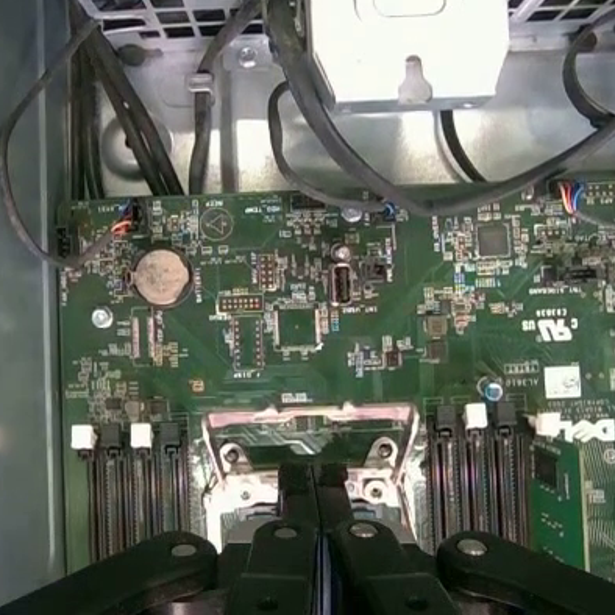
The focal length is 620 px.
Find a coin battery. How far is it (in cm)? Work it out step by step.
Location: (161, 278)
Edge pixels: (141, 297), (183, 255)
Apparent size = √((183 - 141)² + (297 - 255)²) = 59 px
Actual size ≈ 2.1 cm
Distance from the camera = focal length × actual size / apparent size = 620 × 2.1 / 59 = 22.1 cm
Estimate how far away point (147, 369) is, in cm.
22.9
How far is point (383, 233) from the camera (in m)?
0.230
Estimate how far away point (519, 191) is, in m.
0.221
